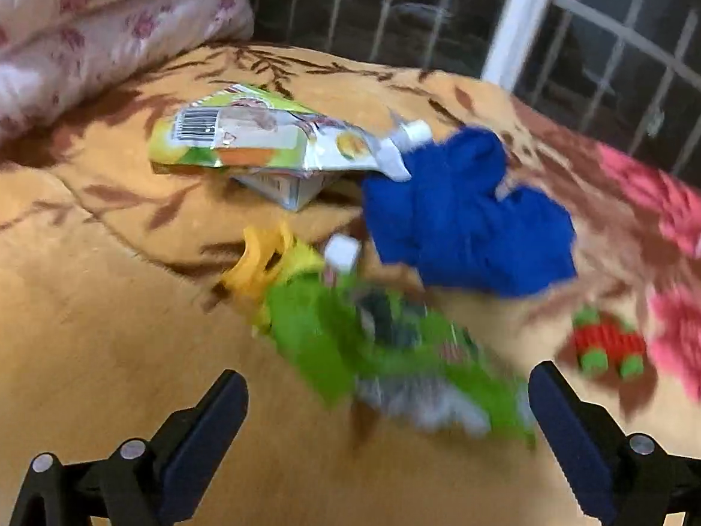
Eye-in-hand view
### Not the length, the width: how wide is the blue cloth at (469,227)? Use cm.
approximately 11.4 centimeters

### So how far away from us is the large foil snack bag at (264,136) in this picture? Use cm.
approximately 17.5 centimeters

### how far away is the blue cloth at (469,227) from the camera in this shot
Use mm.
approximately 211 millimeters

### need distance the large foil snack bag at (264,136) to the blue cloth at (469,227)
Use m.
approximately 0.125 meters

